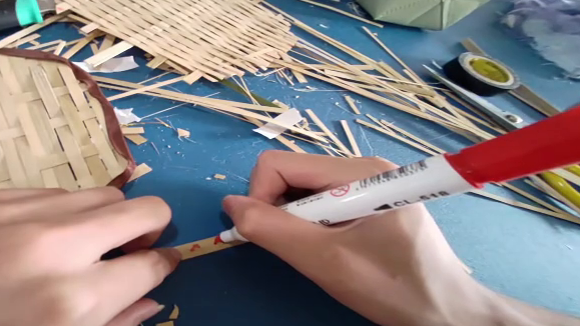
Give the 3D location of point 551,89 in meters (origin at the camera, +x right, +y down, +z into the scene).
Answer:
(0.289, -0.122, 0.501)

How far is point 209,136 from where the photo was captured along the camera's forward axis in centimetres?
22.3

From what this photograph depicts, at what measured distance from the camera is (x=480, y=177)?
0.125m

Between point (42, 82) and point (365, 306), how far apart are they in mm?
229

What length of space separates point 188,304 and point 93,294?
0.304 feet

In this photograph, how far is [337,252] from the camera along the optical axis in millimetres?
146

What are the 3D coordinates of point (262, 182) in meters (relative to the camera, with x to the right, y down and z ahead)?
(-0.014, 0.012, 0.163)

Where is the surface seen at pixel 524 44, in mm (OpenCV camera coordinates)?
(287, -211, 532)

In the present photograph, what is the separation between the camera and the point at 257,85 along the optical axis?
0.275m

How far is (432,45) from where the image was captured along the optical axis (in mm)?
447

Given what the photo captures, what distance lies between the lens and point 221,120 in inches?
9.30

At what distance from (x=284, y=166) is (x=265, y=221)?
35 mm

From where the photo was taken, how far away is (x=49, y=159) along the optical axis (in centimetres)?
14.9

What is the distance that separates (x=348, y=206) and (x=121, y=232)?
90 mm

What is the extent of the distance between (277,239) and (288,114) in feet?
0.494

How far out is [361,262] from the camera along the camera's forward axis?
0.148m

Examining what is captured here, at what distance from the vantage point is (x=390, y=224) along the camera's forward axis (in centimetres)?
15.5

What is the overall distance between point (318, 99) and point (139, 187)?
190mm
